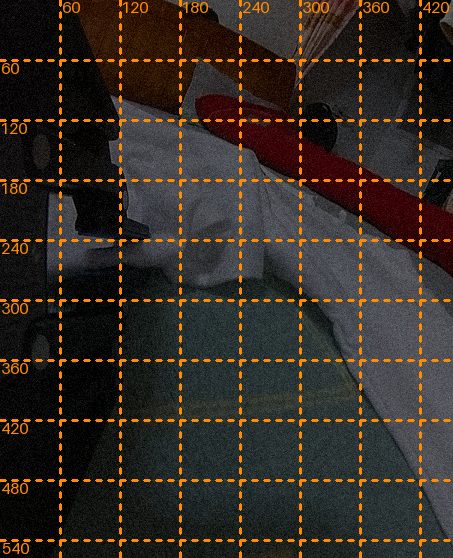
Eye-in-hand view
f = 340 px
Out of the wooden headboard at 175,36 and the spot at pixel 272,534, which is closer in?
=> the spot at pixel 272,534
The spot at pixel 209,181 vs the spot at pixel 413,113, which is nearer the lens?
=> the spot at pixel 209,181
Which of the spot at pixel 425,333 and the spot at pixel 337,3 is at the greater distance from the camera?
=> the spot at pixel 337,3
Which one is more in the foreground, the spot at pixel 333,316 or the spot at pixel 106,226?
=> the spot at pixel 106,226
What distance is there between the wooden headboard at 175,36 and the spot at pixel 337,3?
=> about 102.3 centimetres
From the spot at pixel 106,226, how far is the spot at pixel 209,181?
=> about 8.5 centimetres
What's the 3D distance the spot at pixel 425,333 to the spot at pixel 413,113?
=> about 285.2 centimetres
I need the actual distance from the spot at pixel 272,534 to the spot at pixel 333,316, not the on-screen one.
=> about 11.1 centimetres
